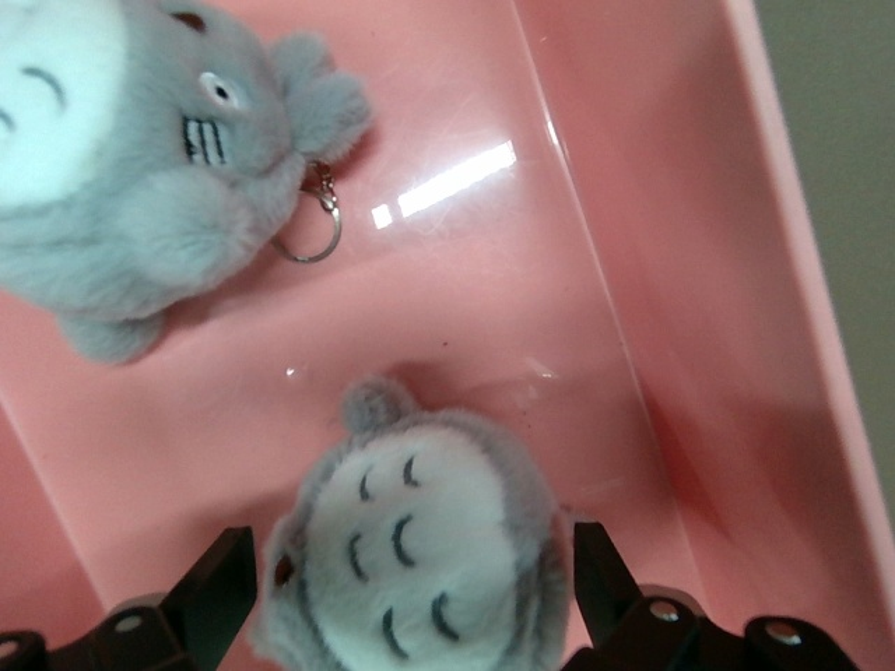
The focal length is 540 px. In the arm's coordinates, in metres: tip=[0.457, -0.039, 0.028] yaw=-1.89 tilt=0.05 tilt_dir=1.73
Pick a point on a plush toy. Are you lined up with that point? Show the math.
Plush toy: pixel (417, 555)
Going straight down, the gripper lands at: (415, 534)
Gap right in the image ≈ 0.003 m
Gap up in the image ≈ 0.009 m, ignoring height (the point only appears below the landing spot because of the viewpoint)
Image right, in the arm's axes = (cos(yaw), sin(yaw)) = (cos(-1.89), sin(-1.89)) = (-0.314, -0.949)
Image up, in the arm's axes = (-sin(yaw), cos(yaw)) = (0.949, -0.314)
Move = gap right * image right + gap up * image up = 0.003 * (-0.314, -0.949) + 0.009 * (0.949, -0.314) = (0.008, -0.006) m
New position = tip + move = (0.457, -0.039) + (0.008, -0.006) = (0.465, -0.045) m
Length of the move = sqrt(0.008^2 + (-0.006)^2) = 0.010 m
Lined up (within 0.02 m)? 0.010 < 0.02, so yes
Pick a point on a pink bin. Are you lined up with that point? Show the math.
Pink bin: pixel (576, 257)
Going straight down, the gripper lands at: (415, 534)
Gap right in the image ≈ 0.053 m
Gap up in the image ≈ 0.082 m
Image right, in the arm's axes = (cos(yaw), sin(yaw)) = (cos(-1.89), sin(-1.89)) = (-0.314, -0.949)
Image up, in the arm's axes = (-sin(yaw), cos(yaw)) = (0.949, -0.314)
Move = gap right * image right + gap up * image up = 0.053 * (-0.314, -0.949) + 0.082 * (0.949, -0.314) = (0.061, -0.076) m
New position = tip + move = (0.457, -0.039) + (0.061, -0.076) = (0.518, -0.115) m
Length of the move = sqrt(0.061^2 + (-0.076)^2) = 0.097 m
Lined up (within 0.02 m)? 0.097 >= 0.02, so no
